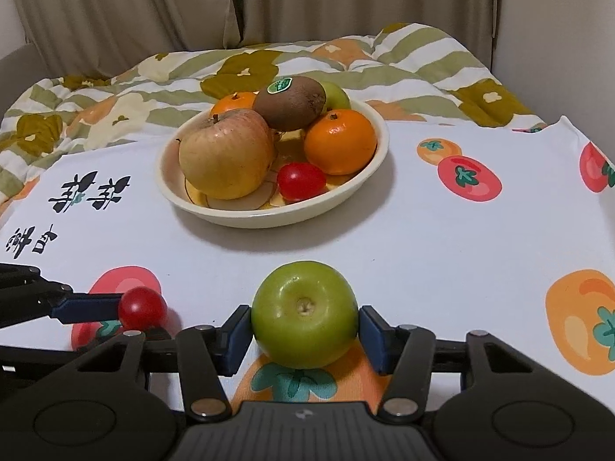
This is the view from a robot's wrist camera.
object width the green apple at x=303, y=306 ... 4 centimetres
